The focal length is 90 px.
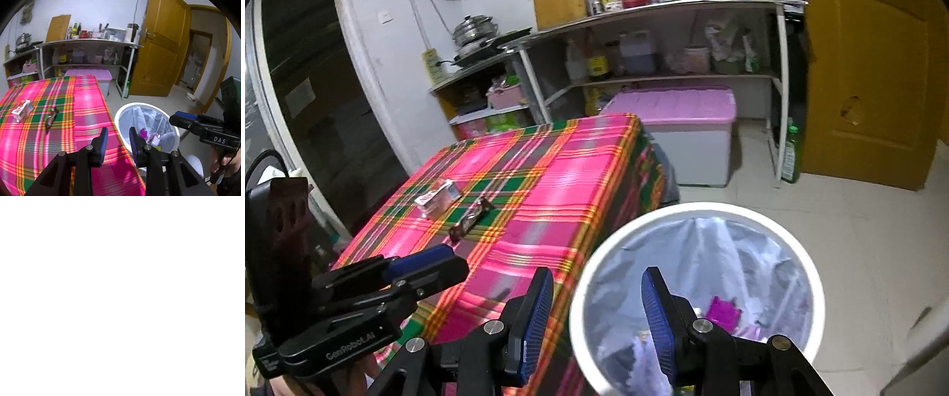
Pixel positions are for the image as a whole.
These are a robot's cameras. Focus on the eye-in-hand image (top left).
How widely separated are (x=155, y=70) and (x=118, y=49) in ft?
2.013

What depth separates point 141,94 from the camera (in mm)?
1410

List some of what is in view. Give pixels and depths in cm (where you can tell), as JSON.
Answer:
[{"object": "yellow door", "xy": [162, 45], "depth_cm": 96.5}, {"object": "brown snack wrapper", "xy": [51, 119], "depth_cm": 19.0}, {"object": "pink plaid table", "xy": [87, 108], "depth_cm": 26.4}, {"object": "white bin", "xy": [147, 128], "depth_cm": 41.6}, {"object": "small white-and-pink carton", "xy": [22, 111]}]

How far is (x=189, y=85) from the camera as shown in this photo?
2652 mm

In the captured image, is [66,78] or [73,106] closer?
[73,106]

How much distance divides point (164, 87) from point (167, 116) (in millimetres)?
1288

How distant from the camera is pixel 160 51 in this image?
1.027 m

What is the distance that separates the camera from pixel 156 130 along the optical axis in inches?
15.49

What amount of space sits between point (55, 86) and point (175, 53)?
60.34 inches

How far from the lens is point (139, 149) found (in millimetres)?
77

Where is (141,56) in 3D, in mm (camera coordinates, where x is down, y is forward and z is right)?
(-620, 1033, 283)

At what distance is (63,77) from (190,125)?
524 mm

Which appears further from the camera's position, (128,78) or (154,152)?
(128,78)

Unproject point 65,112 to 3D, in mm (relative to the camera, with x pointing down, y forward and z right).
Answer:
(19, 237, -157)

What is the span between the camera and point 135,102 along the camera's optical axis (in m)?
1.271

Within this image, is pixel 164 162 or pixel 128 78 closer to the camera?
pixel 164 162

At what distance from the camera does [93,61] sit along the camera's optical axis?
109.1 centimetres

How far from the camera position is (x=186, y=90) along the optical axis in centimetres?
238.3
